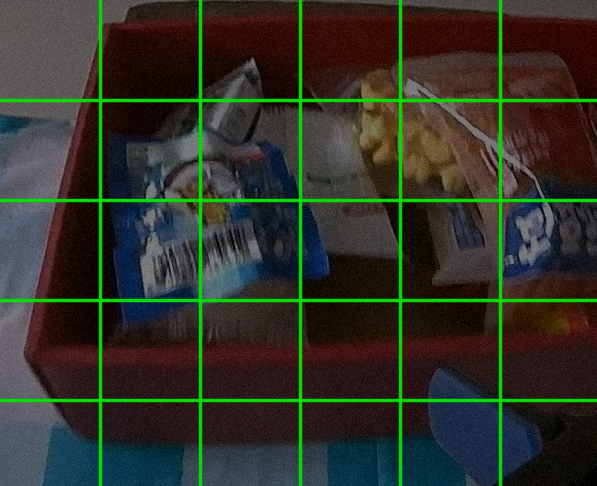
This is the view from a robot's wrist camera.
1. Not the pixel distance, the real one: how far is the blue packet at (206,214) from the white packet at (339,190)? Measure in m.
0.065 metres.
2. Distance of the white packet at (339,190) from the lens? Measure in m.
0.277 metres.
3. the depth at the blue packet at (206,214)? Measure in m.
0.234 metres.
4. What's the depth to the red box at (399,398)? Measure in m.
0.231 metres.
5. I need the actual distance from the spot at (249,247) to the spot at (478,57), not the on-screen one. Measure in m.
0.137 metres.
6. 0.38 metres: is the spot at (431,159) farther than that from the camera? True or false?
False.
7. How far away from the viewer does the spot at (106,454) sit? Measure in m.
0.255 metres.
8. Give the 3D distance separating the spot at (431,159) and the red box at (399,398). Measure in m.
0.103 metres.
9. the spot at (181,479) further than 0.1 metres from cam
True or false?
True.
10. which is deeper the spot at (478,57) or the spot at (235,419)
The spot at (478,57).
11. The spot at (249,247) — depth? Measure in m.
0.227 metres.
